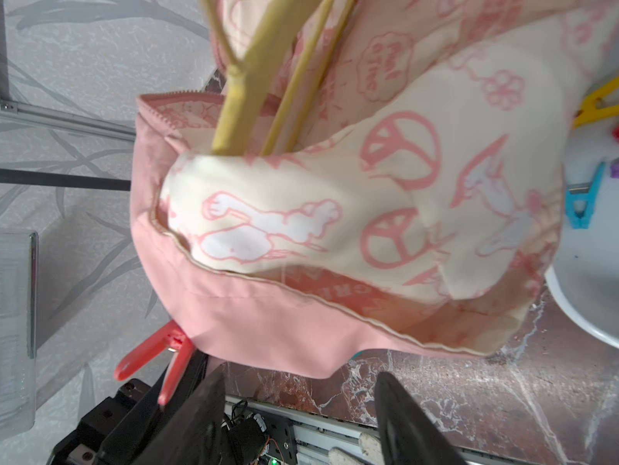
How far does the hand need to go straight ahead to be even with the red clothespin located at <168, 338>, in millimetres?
36
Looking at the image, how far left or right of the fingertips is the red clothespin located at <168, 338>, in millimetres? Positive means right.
-69
